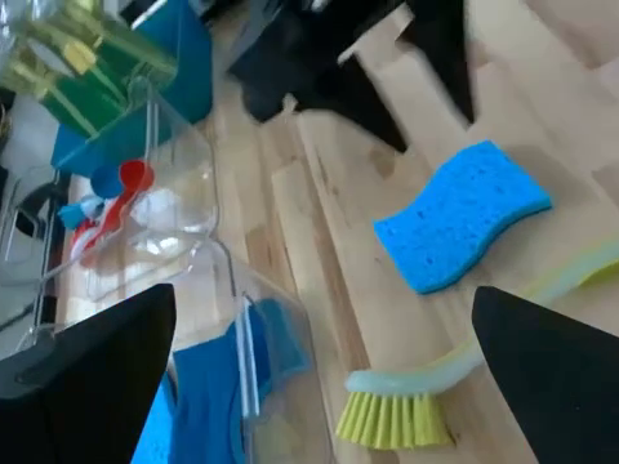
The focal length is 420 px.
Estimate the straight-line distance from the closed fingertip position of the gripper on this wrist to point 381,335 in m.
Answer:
0.207

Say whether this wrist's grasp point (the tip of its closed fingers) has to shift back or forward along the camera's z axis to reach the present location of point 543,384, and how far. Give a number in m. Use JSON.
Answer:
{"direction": "back", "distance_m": 0.027}

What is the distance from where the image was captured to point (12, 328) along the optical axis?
2438 millimetres

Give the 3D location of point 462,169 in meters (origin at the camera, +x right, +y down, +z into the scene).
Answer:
(0.110, -0.045, 0.305)

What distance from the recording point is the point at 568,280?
256 mm

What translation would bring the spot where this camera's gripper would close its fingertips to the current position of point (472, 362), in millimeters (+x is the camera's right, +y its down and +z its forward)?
(96, 62, 153)

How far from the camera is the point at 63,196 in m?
0.654

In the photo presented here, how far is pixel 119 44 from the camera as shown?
477 millimetres

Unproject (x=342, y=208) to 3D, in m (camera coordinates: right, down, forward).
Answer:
(0.028, -0.021, 0.367)

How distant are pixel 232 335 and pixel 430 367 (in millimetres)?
161

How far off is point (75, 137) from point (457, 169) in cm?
55.0

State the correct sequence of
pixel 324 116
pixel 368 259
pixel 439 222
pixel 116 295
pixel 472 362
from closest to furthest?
pixel 472 362 < pixel 439 222 < pixel 368 259 < pixel 324 116 < pixel 116 295

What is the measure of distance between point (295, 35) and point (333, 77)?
8.3cm

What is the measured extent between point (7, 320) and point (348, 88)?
3.000 m

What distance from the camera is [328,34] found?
0.220m

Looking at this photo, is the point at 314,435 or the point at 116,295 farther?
the point at 116,295

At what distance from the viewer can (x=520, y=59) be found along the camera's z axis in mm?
335

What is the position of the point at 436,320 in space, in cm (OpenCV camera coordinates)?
(8.7, 6.0, 28.8)

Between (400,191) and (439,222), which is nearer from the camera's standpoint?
(439,222)

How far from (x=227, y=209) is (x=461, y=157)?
24.2 centimetres

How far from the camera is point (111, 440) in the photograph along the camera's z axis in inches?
2.95

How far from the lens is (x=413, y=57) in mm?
396

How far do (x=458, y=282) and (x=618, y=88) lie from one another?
0.554 feet

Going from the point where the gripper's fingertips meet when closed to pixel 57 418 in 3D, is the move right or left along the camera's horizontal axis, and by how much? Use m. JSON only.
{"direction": "left", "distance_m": 0.043}

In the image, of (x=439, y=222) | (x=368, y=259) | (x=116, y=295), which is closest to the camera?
(x=439, y=222)

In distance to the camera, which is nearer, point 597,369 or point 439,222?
point 597,369

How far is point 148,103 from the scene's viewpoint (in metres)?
0.408
